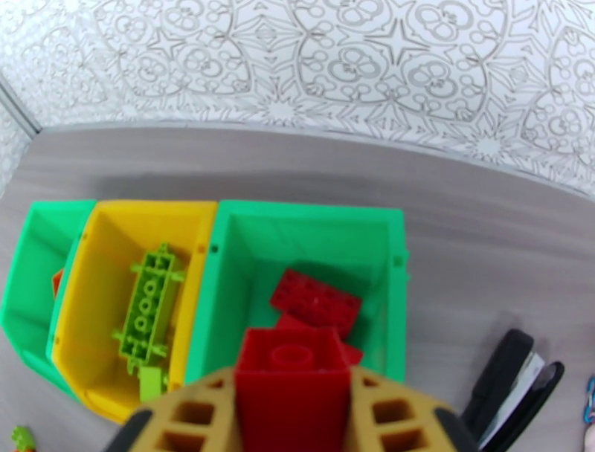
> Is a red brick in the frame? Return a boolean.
true
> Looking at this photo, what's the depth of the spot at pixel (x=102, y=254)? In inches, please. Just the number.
8.7
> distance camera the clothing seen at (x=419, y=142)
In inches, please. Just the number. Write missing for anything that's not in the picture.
missing
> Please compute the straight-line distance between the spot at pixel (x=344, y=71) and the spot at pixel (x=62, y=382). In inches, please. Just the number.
15.8
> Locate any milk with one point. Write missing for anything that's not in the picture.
missing
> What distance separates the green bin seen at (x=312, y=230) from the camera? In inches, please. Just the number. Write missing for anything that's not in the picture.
8.0
